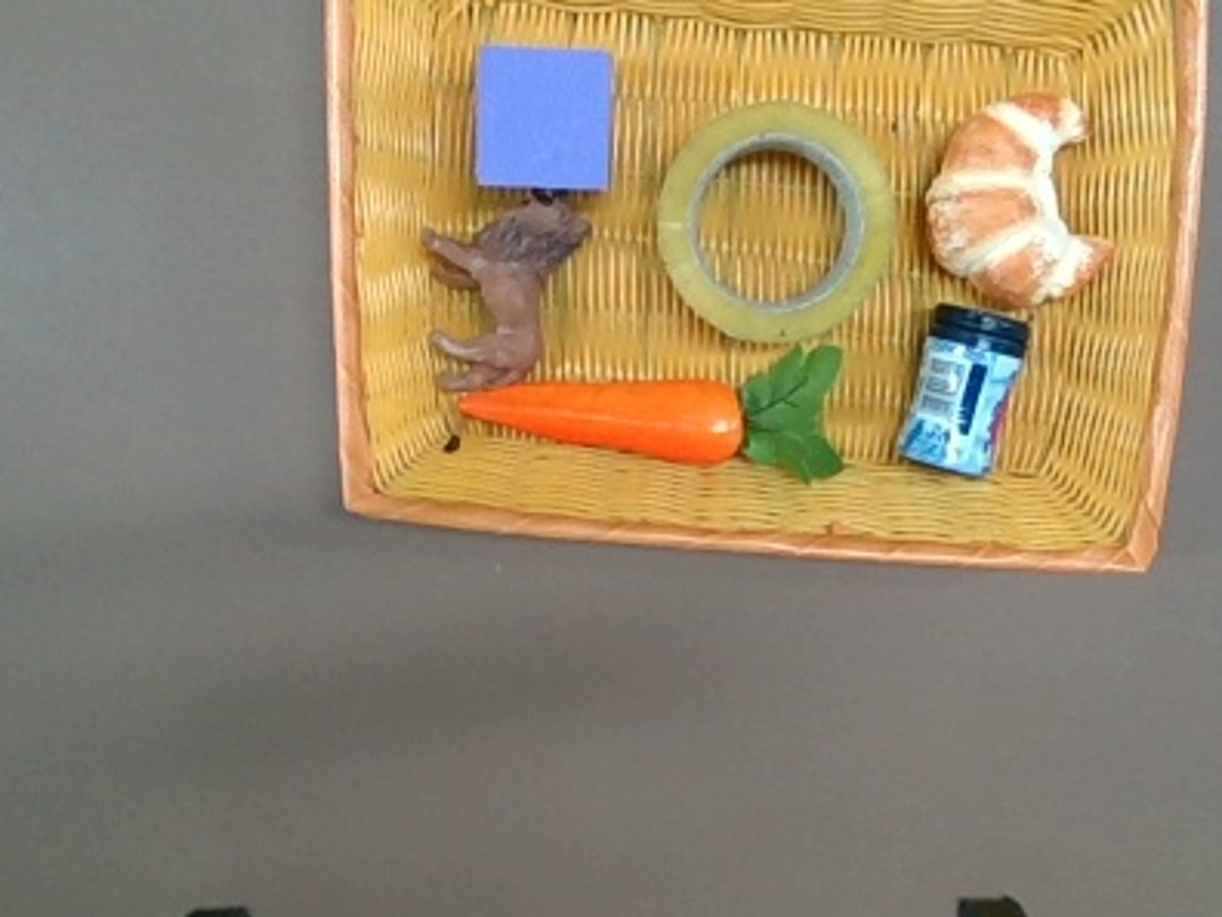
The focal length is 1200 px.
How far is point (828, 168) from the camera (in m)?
0.575
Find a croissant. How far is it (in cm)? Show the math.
Pixel: (1001, 236)
Endpoints: (990, 106), (1035, 305)
Size in the image = √((1035 - 990)² + (305 - 106)²) = 204 px
True size ≈ 9.6 cm
Distance from the camera = focal length · true size / size in the image = 1200 · 9.6 / 204 = 56.5 cm
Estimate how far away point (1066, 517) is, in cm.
59.5
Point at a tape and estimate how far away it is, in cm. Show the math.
Pixel: (794, 128)
Endpoints: (776, 103), (776, 341)
Size in the image = 341 - 103 = 238 px
True size ≈ 11.4 cm
Distance from the camera = focal length · true size / size in the image = 1200 · 11.4 / 238 = 57.5 cm
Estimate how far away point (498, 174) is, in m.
0.537
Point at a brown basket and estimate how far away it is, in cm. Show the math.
Pixel: (899, 26)
Endpoints: (332, 205), (1191, 258)
Size in the image = √((1191 - 332)² + (258 - 205)²) = 861 px
True size ≈ 39.2 cm
Distance from the camera = focal length · true size / size in the image = 1200 · 39.2 / 861 = 54.6 cm
